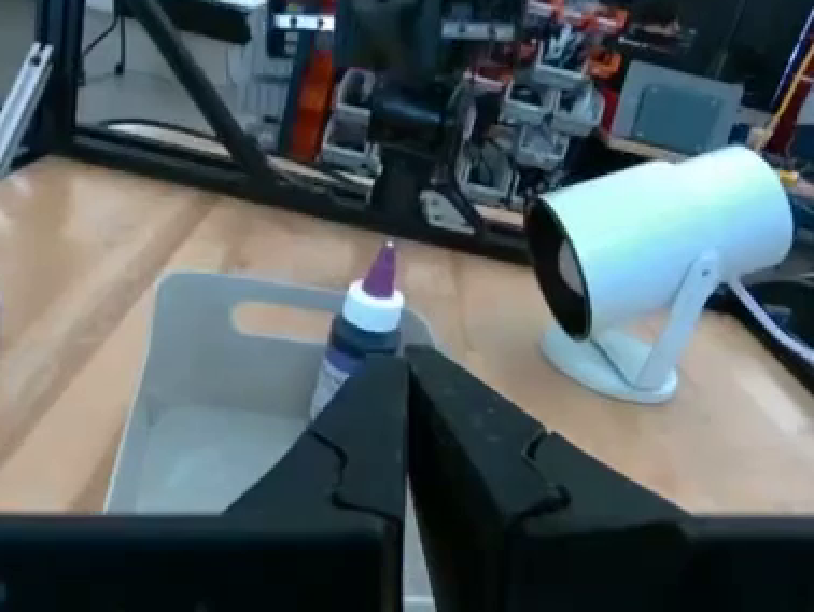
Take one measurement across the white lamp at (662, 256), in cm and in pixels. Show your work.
Actual span ≈ 12.9 cm
Edges: (645, 165), (680, 354)
Apparent span = sqrt((680 - 645)^2 + (354 - 165)^2) = 192 px
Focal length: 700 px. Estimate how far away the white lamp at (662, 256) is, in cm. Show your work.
Distance = focal length * actual span / apparent span = 700 * 12.9 / 192 = 47.0 cm
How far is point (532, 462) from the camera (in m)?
0.07
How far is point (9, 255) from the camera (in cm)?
49.7
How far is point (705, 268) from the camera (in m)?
0.45
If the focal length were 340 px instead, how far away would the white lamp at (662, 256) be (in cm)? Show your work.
Distance = focal length * actual span / apparent span = 340 * 12.9 / 192 = 22.8 cm
